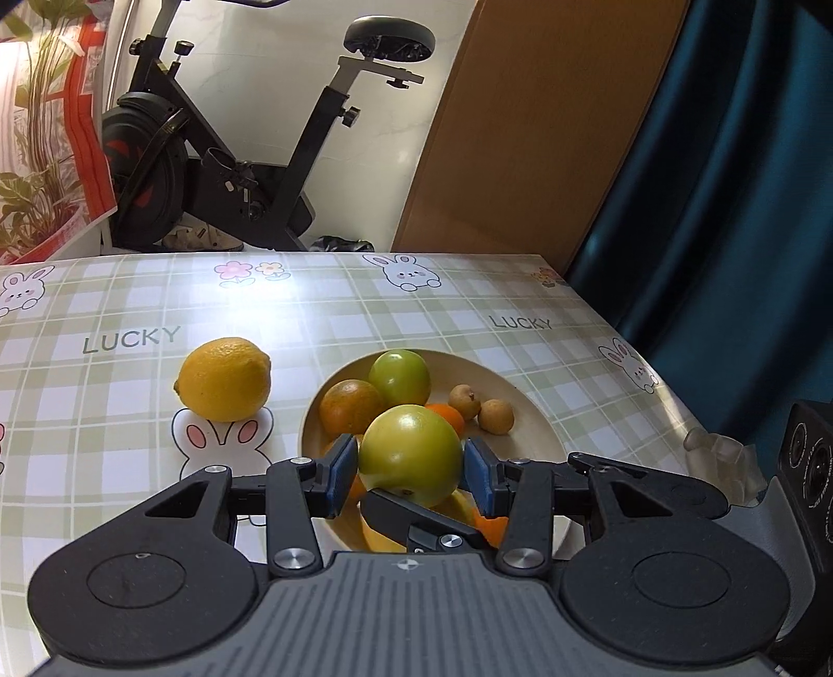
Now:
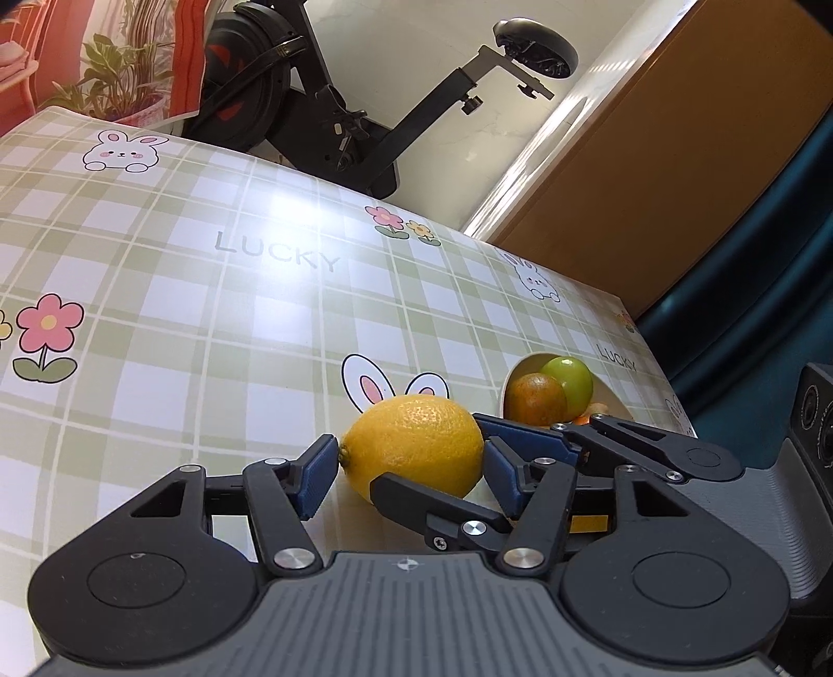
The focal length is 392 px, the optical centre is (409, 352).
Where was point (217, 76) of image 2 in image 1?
[123, 168]
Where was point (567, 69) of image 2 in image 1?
[426, 48]
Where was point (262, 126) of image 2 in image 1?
[176, 201]
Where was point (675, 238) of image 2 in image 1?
[575, 175]
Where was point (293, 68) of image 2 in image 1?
[185, 140]
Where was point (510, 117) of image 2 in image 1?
[405, 111]
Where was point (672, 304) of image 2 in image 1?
[597, 244]
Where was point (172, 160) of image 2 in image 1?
[55, 287]
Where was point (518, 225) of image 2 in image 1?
[409, 218]
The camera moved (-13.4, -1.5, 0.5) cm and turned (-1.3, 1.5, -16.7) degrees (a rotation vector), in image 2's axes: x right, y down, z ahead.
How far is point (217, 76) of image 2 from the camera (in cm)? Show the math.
Match in image 1: (123, 168)
Lens distortion: too large to triangulate
Depth ≈ 76.7 cm
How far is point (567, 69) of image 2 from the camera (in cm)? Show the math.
Match in image 1: (426, 48)
Lens distortion: too large to triangulate
Depth ≈ 61.6 cm
